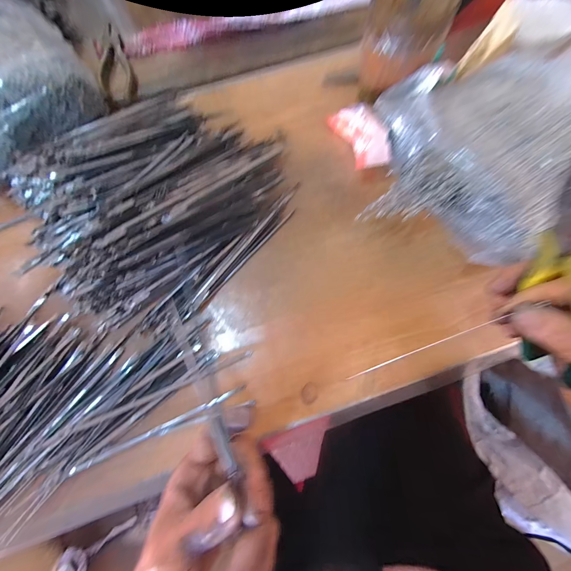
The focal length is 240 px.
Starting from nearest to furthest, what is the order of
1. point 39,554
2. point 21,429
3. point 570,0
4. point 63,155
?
point 21,429 < point 63,155 < point 570,0 < point 39,554

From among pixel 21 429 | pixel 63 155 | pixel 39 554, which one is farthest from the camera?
pixel 39 554

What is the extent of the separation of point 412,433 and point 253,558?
315mm

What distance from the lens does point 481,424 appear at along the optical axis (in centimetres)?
40.6

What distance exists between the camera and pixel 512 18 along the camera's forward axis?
0.311 metres

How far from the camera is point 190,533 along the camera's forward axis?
0.142 metres

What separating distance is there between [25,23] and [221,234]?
1.325ft

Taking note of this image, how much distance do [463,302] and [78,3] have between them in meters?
0.749

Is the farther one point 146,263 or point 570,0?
point 570,0

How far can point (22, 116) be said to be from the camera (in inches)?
11.63

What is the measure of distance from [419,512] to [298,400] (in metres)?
0.253

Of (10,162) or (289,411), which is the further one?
(10,162)

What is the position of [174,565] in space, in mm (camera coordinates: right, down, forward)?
(-63, 159, 139)

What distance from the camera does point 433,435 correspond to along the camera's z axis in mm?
350

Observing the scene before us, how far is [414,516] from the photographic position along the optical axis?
0.324m

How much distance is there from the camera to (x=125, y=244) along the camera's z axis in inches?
9.59

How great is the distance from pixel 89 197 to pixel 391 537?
0.553m

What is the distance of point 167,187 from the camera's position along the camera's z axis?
0.845 feet

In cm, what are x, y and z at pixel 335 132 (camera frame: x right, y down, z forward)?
(6.9, -20.9, 33.5)

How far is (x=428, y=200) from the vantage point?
243 millimetres

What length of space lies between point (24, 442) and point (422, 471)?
47.2 centimetres

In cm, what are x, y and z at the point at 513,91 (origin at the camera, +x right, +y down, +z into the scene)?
(24.9, -21.1, 26.6)

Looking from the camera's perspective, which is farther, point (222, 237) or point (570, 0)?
point (570, 0)
